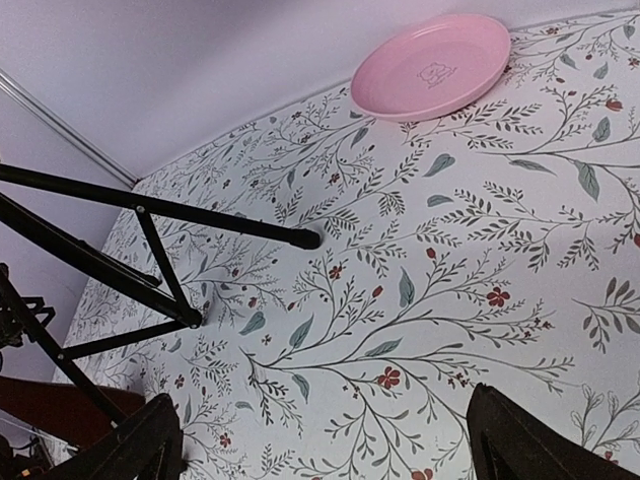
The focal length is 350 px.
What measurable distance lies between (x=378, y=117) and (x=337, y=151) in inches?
2.73

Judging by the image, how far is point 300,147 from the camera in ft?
1.423

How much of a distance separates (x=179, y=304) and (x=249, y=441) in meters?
0.148

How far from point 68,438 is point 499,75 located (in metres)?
0.574

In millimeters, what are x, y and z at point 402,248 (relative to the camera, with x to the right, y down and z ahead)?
(65, 6, 269)

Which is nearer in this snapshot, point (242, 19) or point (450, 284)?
point (450, 284)

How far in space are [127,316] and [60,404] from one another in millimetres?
232

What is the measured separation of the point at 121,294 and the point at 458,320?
1.855 feet

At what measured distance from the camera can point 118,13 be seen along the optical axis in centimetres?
43.6

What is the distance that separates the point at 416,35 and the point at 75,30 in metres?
0.620

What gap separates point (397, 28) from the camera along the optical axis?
0.396m

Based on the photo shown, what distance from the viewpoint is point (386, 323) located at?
0.243 meters

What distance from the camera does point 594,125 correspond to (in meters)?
0.210

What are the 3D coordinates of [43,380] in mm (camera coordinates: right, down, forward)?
(-705, 358, 635)

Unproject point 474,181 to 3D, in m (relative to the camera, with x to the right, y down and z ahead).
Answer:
(0.125, -0.048, 0.259)

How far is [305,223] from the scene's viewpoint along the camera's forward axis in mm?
352

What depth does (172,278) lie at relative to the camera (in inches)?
11.70

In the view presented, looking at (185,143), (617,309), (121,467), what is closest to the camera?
(121,467)

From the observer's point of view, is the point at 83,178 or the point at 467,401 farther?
the point at 83,178

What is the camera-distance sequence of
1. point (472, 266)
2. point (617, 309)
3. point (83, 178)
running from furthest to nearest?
point (83, 178) → point (472, 266) → point (617, 309)

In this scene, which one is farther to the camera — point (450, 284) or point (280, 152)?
point (280, 152)

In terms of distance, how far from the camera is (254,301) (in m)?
0.337

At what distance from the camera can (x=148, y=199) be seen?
0.248 m
